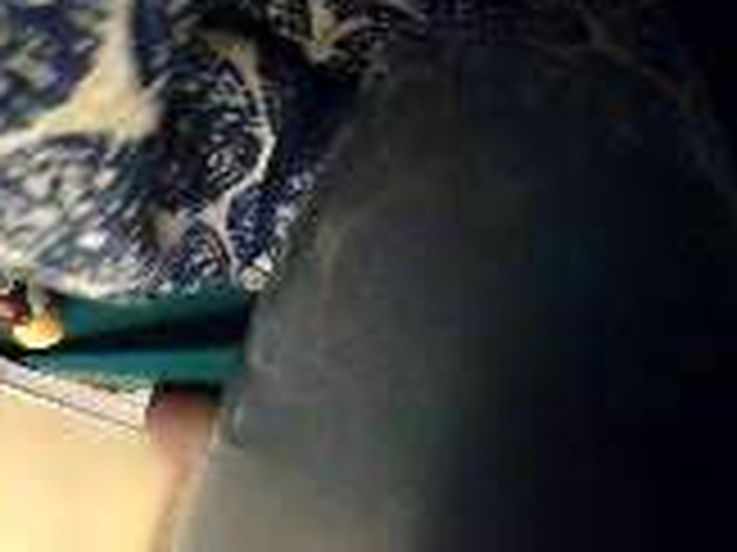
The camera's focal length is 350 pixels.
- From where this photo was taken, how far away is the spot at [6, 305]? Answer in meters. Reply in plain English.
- Looks like 0.16 meters.
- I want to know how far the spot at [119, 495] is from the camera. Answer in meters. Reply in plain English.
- The camera is 1.70 meters from the spot at [119, 495].
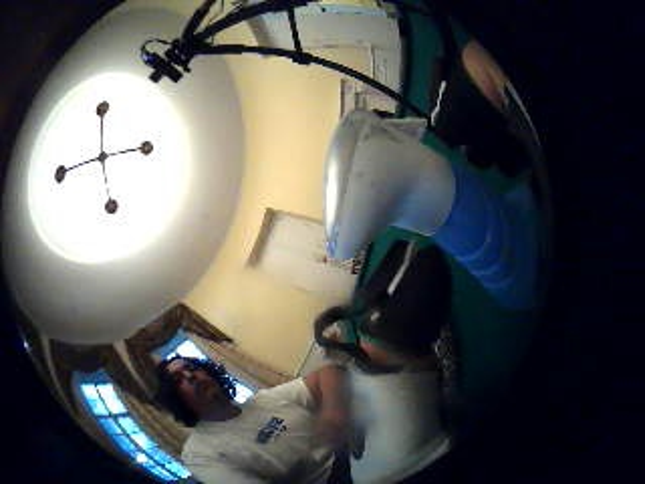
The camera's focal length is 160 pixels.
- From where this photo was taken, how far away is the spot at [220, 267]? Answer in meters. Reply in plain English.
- Looks like 3.57 meters.
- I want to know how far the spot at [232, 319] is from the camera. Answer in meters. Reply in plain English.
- The camera is 2.66 meters from the spot at [232, 319].
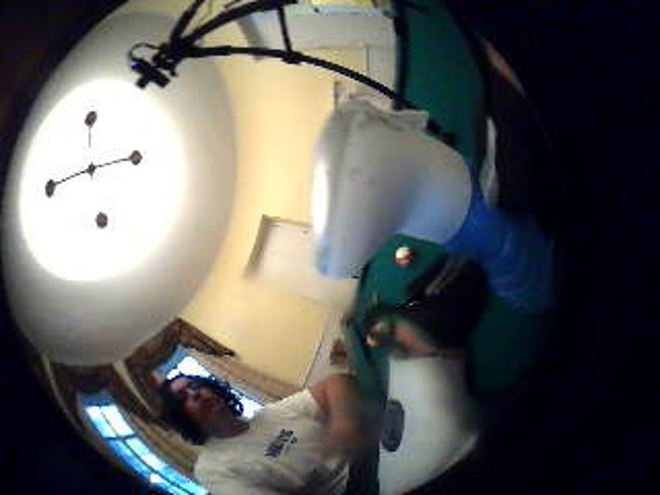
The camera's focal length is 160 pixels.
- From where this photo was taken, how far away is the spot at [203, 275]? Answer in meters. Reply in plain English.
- Looks like 3.32 meters.
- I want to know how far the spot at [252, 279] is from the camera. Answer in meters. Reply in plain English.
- The camera is 3.29 meters from the spot at [252, 279].
